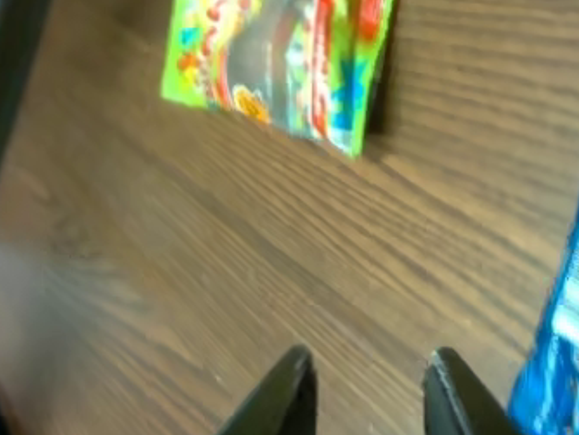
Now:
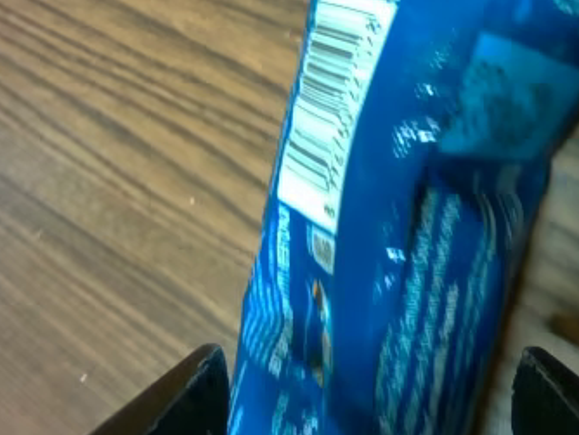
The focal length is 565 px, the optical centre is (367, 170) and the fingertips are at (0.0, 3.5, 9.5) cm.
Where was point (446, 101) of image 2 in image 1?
out of view
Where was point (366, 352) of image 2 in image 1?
out of view
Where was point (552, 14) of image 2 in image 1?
out of view
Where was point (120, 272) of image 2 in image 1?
[405, 358]
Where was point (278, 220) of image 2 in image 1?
[550, 344]
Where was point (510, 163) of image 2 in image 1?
out of view
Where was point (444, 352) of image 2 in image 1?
out of view
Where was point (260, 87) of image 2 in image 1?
[523, 257]
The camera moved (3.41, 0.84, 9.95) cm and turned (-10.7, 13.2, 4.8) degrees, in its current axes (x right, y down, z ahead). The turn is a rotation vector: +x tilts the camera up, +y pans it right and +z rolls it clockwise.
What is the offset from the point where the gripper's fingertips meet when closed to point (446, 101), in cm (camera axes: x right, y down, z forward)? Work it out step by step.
Match in image 1: out of view, so can't triangulate
Depth by eye: about 8.1 cm
Right of the camera = (x - centre x) * depth / focal length = (446 - 367) * 8.1 / 565 = 1.1 cm
Down from the camera = (y - centre y) * depth / focal length = (101 - 170) * 8.1 / 565 = -1.0 cm
From the fingertips = (right, down, depth) - fingertips = (1.1, -1.0, 8.1) - (0.0, 3.5, 9.5) = (1.1, -4.5, -1.4) cm
Would closing now pinch that exact spot? no
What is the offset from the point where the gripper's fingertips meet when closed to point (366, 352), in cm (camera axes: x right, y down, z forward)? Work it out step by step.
Match in image 1: out of view, so can't triangulate
Depth by eye: about 9.0 cm
Right of the camera = (x - centre x) * depth / focal length = (366 - 367) * 9.0 / 565 = 0.0 cm
Down from the camera = (y - centre y) * depth / focal length = (352 - 170) * 9.0 / 565 = 2.9 cm
From the fingertips = (right, down, depth) - fingertips = (0.0, 2.9, 9.0) - (0.0, 3.5, 9.5) = (0.0, -0.6, -0.5) cm
Would closing now pinch that exact spot? yes
